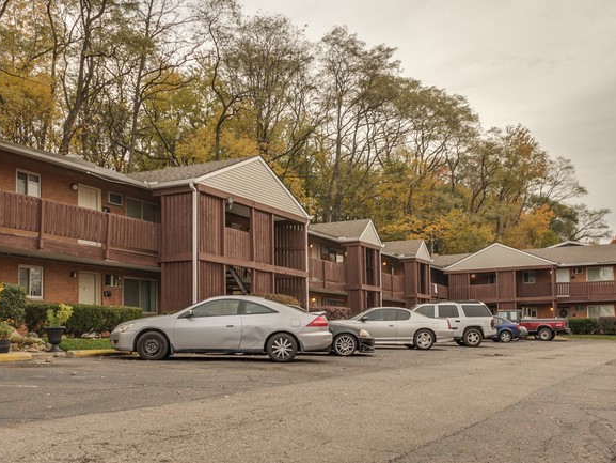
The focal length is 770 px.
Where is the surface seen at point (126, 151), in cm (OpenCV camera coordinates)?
(-1118, -493, 4762)

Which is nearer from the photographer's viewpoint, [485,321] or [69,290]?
[69,290]

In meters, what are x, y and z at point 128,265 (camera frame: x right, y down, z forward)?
(-5.97, 1.14, 25.72)

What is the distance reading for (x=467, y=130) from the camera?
62333 mm

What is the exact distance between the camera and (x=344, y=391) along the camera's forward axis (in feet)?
39.0

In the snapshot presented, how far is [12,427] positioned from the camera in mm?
8137

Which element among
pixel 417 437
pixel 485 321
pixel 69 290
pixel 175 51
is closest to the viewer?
pixel 417 437

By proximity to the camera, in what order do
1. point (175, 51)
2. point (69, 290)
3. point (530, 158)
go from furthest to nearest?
point (530, 158), point (175, 51), point (69, 290)

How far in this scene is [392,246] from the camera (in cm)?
5198

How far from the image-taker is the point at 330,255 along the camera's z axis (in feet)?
143

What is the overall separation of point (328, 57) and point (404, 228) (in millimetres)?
14710

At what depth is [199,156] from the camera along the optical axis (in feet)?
157

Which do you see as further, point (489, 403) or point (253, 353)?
point (253, 353)

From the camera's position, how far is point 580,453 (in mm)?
7463

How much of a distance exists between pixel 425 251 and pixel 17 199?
34.8m

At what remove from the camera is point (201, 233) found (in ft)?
88.0

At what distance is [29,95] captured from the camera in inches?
1567

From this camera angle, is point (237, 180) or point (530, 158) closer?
point (237, 180)

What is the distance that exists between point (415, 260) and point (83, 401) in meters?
42.0

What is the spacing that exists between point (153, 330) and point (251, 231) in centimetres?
1275

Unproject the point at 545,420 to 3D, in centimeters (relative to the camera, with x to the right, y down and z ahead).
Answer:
(293, 234, 949)

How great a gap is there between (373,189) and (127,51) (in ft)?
82.3

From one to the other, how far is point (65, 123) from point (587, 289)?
37.4 meters
